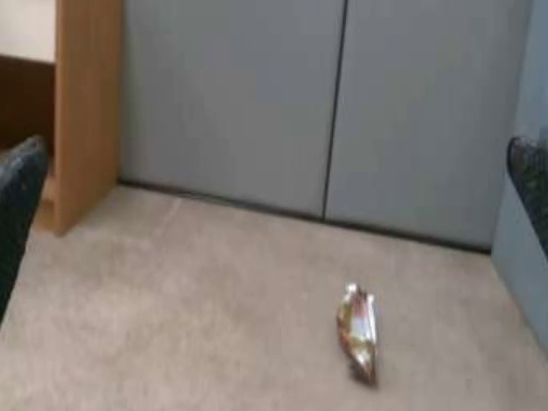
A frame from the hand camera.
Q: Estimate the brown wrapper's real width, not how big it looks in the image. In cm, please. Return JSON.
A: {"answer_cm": 6.4}
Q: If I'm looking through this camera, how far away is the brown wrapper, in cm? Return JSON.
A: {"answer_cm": 90.1}
